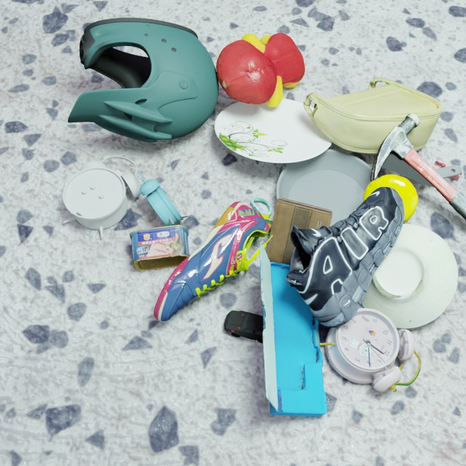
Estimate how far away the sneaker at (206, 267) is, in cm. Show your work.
Edges: (266, 201), (161, 321)
True size across the view ≈ 26.3 cm
Apparent size = √((266 − 161)² + (321 − 201)²) = 159 px
Focal length ≈ 590 px
Distance = focal length × true size / apparent size = 590 × 26.3 / 159 = 97.6 cm
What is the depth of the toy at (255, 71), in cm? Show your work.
Edges: (216, 70), (305, 70)
True size across the view ≈ 17.1 cm
Apparent size = 305 − 216 = 89 px
Distance = focal length × true size / apparent size = 590 × 17.1 / 89 = 113.4 cm
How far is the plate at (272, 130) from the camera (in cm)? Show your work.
Edges: (217, 137), (319, 130)
True size across the view ≈ 19.7 cm
Apparent size = √((319 − 217)² + (137 − 130)²) = 102 px
Distance = focal length × true size / apparent size = 590 × 19.7 / 102 = 114.0 cm
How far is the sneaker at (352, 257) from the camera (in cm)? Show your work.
Edges: (390, 188), (317, 321)
True size across the view ≈ 24.1 cm
Apparent size = √((390 − 317)² + (321 − 188)²) = 152 px
Distance = focal length × true size / apparent size = 590 × 24.1 / 152 = 93.5 cm
